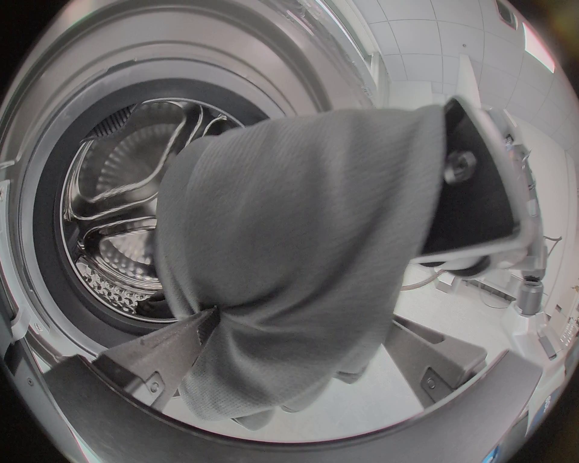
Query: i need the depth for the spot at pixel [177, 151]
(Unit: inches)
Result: 11.0 inches
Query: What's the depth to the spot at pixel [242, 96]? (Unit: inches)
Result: 3.9 inches
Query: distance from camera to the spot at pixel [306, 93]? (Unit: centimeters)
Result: 14.0 centimeters
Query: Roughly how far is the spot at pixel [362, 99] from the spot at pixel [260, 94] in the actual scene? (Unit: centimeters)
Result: 21.5 centimeters
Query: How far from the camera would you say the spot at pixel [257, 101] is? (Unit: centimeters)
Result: 10.8 centimeters
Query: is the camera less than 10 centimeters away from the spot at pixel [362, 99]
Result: No
